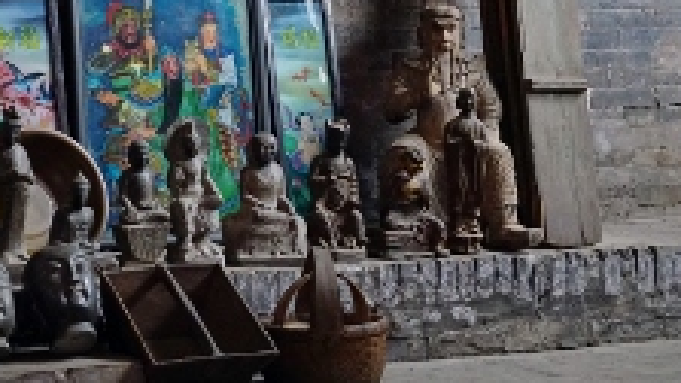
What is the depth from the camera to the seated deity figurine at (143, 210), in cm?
500.0
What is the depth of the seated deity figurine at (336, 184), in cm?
520.0
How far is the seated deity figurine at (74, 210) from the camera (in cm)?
487.0
